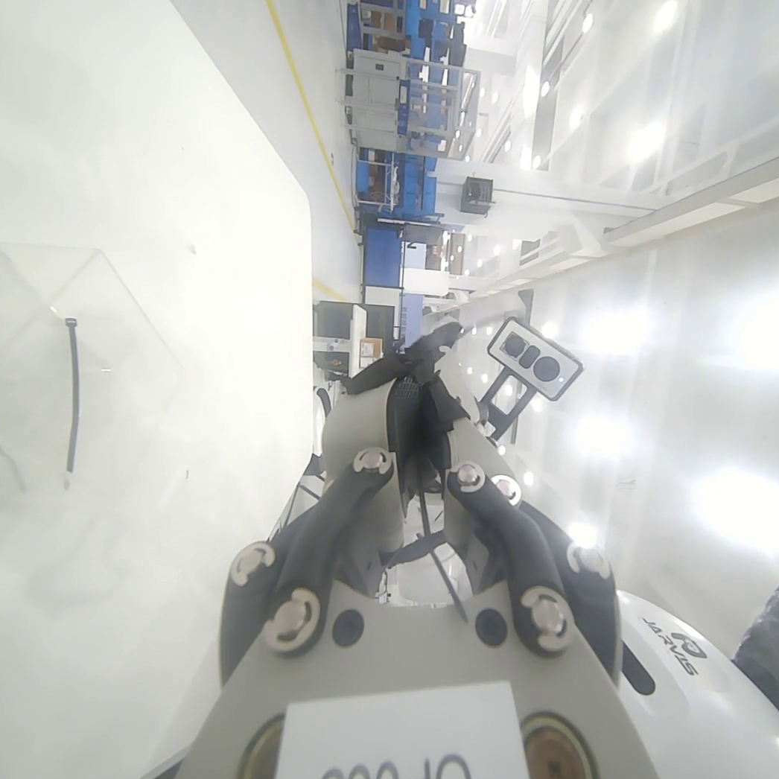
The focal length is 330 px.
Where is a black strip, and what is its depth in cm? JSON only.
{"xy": [71, 320], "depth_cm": 19.3}
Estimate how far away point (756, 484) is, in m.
3.30
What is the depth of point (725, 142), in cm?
359.8
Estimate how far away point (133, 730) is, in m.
0.25
